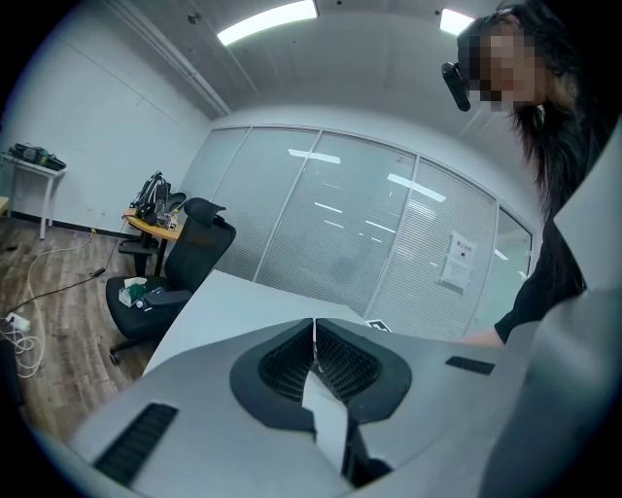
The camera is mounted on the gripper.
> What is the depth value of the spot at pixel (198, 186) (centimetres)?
162.1 cm
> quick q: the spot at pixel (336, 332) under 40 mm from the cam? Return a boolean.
False
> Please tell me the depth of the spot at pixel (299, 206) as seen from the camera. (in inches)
52.7 in
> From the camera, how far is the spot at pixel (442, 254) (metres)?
1.058 m
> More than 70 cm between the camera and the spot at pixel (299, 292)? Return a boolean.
True
